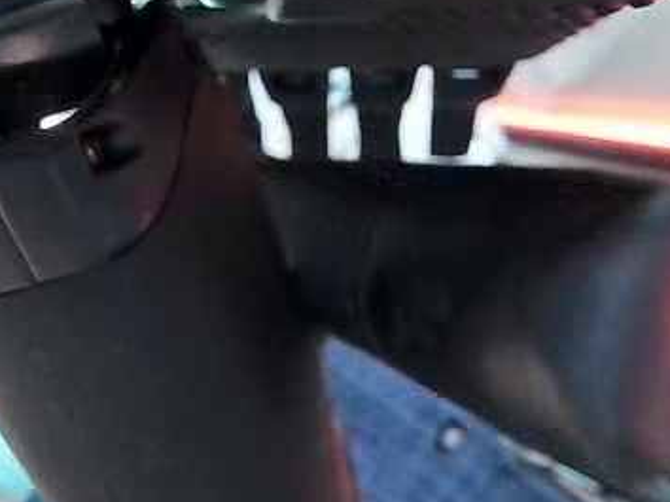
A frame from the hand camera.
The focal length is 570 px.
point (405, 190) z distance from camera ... 0.076 m.
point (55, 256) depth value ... 0.069 m.
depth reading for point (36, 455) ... 0.086 m.
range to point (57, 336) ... 0.075 m.
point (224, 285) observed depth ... 0.074 m.
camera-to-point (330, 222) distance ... 0.084 m.
